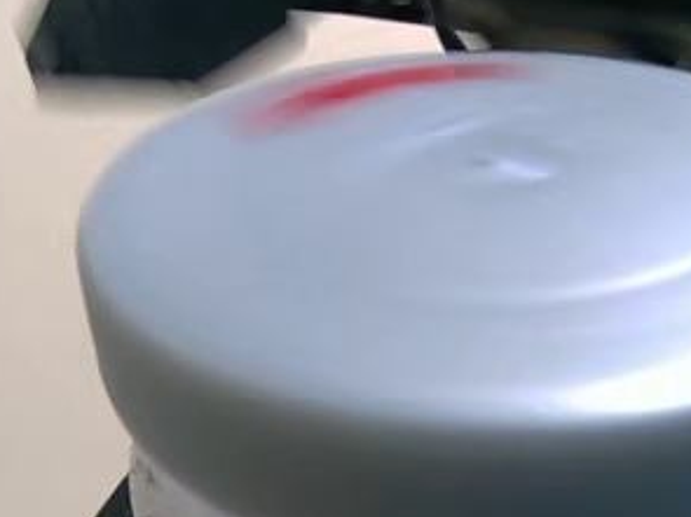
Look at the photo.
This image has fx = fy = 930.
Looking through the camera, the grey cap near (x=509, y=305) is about 6.3 cm away.
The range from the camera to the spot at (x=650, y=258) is 6.7 cm.
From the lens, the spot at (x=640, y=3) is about 16.2 cm away.
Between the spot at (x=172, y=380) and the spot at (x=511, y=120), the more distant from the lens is the spot at (x=511, y=120).
